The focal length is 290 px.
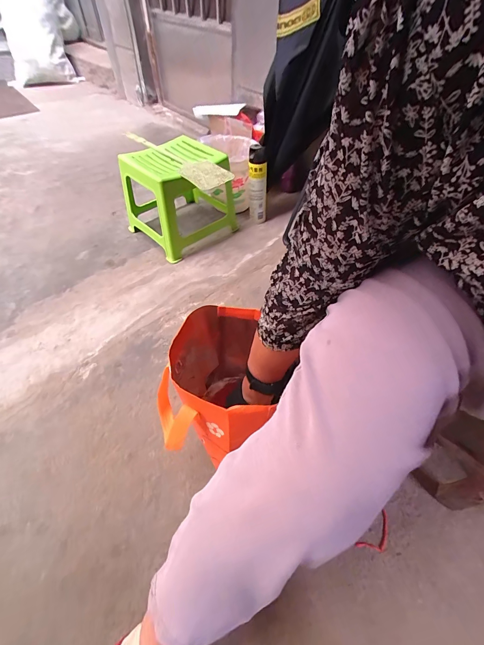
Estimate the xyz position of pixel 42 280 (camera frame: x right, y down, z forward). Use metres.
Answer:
(-0.657, -0.139, 0.972)

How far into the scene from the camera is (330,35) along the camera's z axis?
0.80 m

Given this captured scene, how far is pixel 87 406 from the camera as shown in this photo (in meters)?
0.68

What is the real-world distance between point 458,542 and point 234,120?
1370 mm

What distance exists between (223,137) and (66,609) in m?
1.33

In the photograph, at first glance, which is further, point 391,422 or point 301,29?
point 301,29

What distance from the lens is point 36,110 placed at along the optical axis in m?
1.75

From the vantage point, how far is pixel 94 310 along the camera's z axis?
0.90m

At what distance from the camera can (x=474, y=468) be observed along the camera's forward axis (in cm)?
48.6

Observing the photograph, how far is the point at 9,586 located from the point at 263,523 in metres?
0.57

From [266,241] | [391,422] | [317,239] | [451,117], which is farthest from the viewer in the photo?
[266,241]

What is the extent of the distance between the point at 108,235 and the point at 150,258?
214mm

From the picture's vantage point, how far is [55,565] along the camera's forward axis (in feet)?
1.67

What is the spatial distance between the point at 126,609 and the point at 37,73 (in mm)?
2753

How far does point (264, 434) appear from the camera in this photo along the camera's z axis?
0.788 ft

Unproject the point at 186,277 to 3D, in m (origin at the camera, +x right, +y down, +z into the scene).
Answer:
(-0.184, -0.149, 0.976)

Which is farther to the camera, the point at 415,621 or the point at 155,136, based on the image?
the point at 155,136

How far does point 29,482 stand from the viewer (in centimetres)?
59.2

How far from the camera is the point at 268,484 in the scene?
0.21 metres

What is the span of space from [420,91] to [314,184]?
0.11 meters

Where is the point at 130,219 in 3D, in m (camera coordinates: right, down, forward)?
(-0.416, -0.384, 1.101)

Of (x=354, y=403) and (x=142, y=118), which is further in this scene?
(x=142, y=118)

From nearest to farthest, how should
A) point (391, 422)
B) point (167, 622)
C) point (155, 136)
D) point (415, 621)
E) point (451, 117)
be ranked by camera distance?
point (451, 117), point (391, 422), point (167, 622), point (415, 621), point (155, 136)
